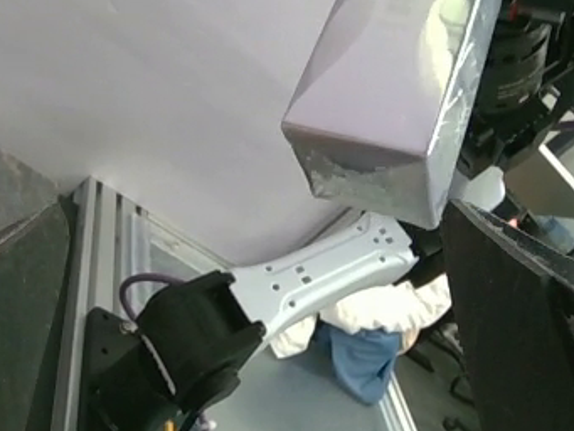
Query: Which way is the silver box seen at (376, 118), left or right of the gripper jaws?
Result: I'd say right.
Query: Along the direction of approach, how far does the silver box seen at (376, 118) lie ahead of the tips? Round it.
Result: I'd say 0.02 m.
